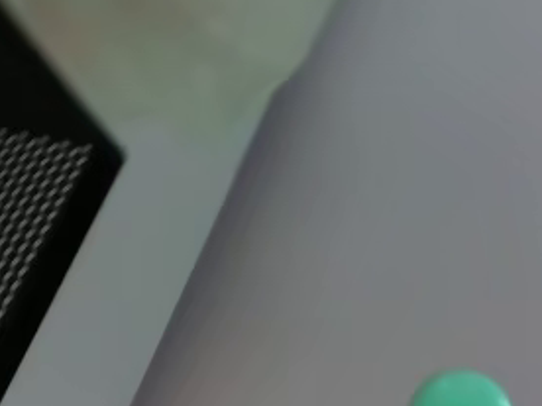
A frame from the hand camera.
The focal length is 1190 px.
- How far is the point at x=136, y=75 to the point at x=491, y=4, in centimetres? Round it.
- ~18 cm
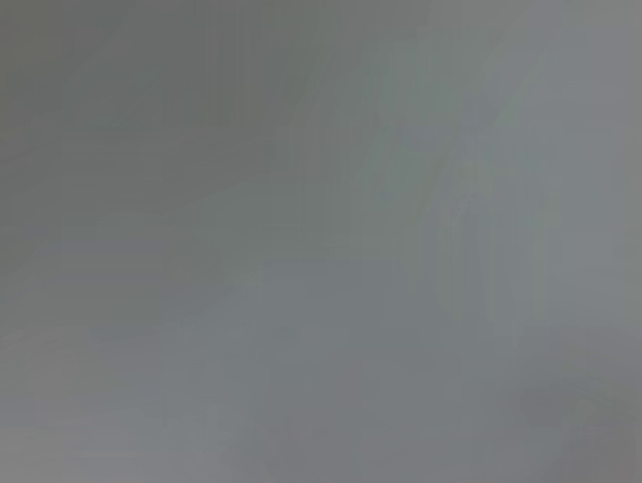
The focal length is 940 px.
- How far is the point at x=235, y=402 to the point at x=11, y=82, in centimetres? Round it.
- ~9 cm
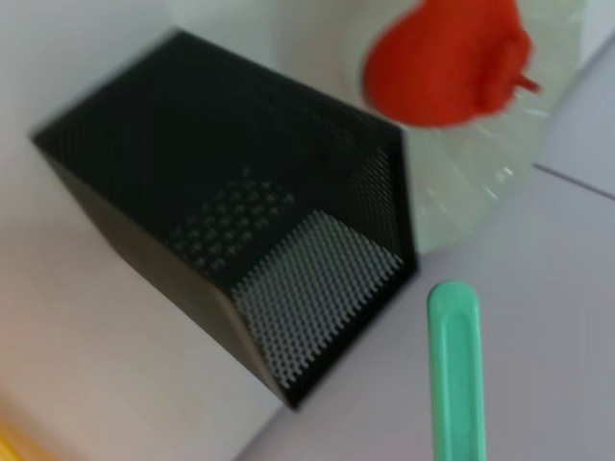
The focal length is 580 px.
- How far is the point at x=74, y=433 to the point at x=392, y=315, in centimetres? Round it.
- ~25 cm
